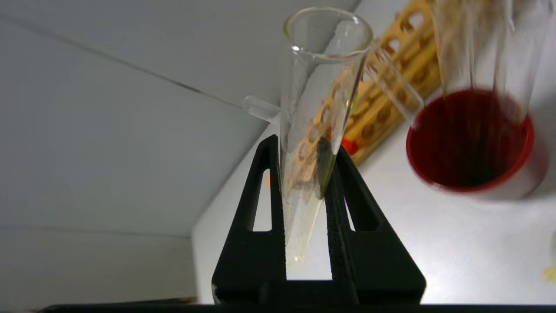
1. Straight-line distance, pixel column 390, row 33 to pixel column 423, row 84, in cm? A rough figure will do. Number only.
8
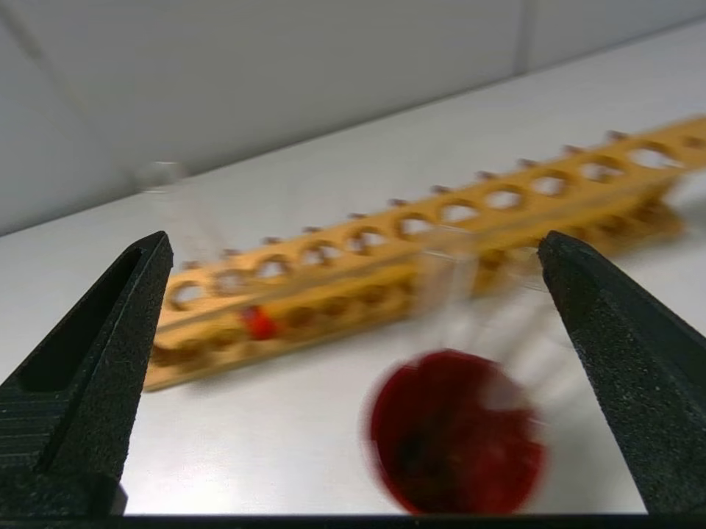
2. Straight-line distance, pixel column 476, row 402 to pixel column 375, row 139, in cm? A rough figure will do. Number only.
29
